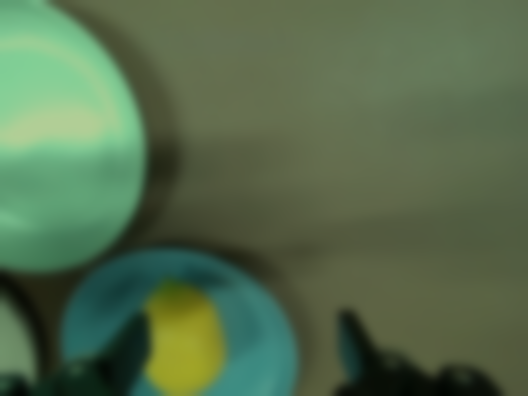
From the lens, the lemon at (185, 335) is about 22.5 cm away.
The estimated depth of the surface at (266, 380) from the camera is 27.0 cm.
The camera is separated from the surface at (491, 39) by 20.9 cm.
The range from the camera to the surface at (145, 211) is 25.7 cm.
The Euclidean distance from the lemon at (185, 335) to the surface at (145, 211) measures 10.0 cm.
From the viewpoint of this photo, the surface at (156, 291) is 24.3 cm away.
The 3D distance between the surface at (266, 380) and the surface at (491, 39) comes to 30.5 cm.
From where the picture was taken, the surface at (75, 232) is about 25.3 cm away.
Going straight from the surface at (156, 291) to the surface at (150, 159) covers 10.1 cm.
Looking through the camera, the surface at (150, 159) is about 24.6 cm away.
